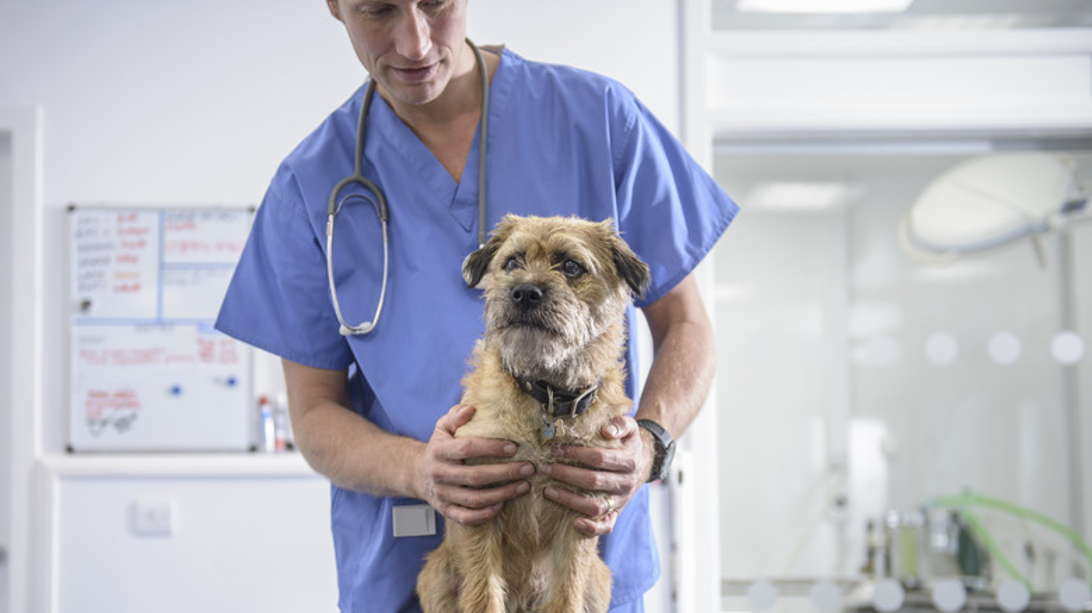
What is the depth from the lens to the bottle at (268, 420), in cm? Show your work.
Edges: (266, 395), (269, 453)
Actual size across the line of sight ≈ 23.1 cm
Apparent size = √((269 − 266)² + (453 − 395)²) = 58 px
Focal length ≈ 790 px
Depth = focal length × actual size / apparent size = 790 × 23.1 / 58 = 314.6 cm
